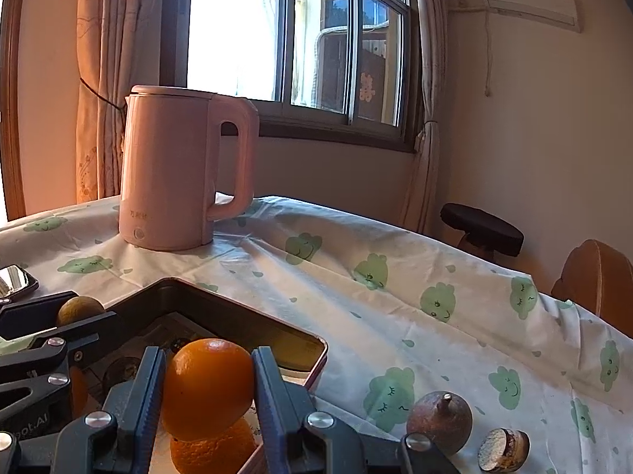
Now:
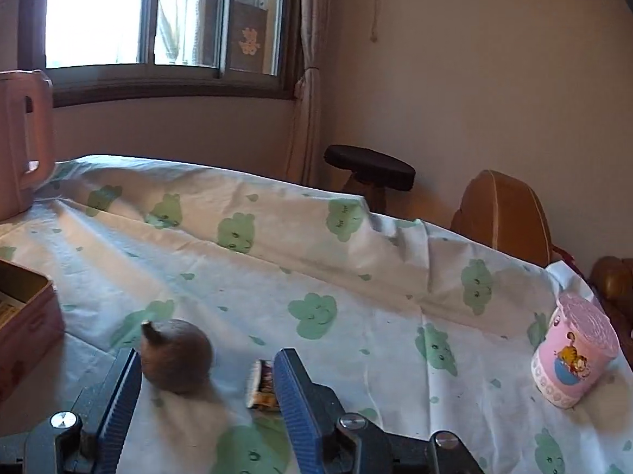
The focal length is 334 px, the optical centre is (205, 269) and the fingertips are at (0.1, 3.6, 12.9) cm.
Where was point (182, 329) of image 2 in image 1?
[458, 402]
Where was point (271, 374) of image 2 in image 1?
[512, 441]
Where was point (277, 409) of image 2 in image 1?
[510, 470]
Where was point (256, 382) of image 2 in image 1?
[500, 448]
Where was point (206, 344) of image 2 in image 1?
[470, 416]
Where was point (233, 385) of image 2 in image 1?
[471, 451]
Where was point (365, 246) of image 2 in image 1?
[539, 325]
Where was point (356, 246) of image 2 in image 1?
[532, 324]
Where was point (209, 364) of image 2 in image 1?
[469, 434]
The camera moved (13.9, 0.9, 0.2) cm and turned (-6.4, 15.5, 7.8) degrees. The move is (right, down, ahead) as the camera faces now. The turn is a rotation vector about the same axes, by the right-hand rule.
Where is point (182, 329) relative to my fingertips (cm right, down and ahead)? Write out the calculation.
In image 1: (458, 402)
Lens distortion: too large to triangulate
Estimated depth ≈ 20.2 cm
Right of the camera = (x − centre x) × depth / focal length = (182 − 205) × 20.2 / 334 = -1.4 cm
Down from the camera = (y − centre y) × depth / focal length = (329 − 269) × 20.2 / 334 = 3.6 cm
Offset = (right, down, depth) − fingertips = (-1.4, 3.6, 20.2) − (0.1, 3.6, 12.9) = (-1.5, 0.0, 7.3) cm
Between the fingers? no
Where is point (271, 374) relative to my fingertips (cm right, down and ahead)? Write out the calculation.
In image 1: (512, 441)
Lens distortion: too large to triangulate
Estimated depth ≈ 19.1 cm
Right of the camera ≈ 4.0 cm
Down from the camera ≈ 6.3 cm
Offset = (right, down, depth) − fingertips = (4.0, 6.3, 19.1) − (0.1, 3.6, 12.9) = (3.9, 2.7, 6.2) cm
Between the fingers? no
